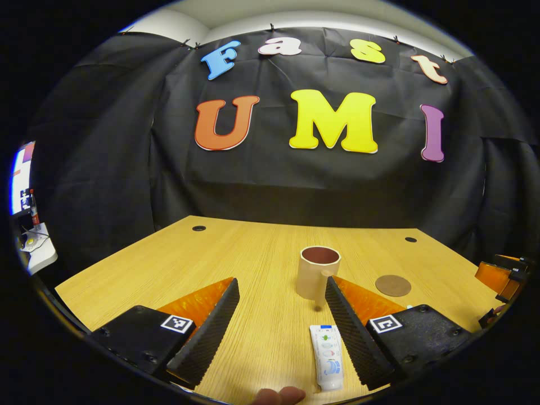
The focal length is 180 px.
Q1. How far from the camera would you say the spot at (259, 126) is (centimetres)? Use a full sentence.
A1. From the lens, the spot at (259, 126) is about 65 centimetres away.

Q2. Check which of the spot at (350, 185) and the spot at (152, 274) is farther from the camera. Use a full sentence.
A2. Seen from the camera, of the spot at (350, 185) and the spot at (152, 274) the further one is the spot at (350, 185).

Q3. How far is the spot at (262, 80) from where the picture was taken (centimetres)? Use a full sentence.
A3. The distance between the lens and the spot at (262, 80) is 62 centimetres.

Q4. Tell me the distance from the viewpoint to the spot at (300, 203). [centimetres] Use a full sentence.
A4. In camera coordinates, the spot at (300, 203) has a depth of 68 centimetres.

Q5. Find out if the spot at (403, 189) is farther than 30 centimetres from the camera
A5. yes

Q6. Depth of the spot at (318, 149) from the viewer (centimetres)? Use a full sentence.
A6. Relative to the camera, the spot at (318, 149) sits at a depth of 62 centimetres.

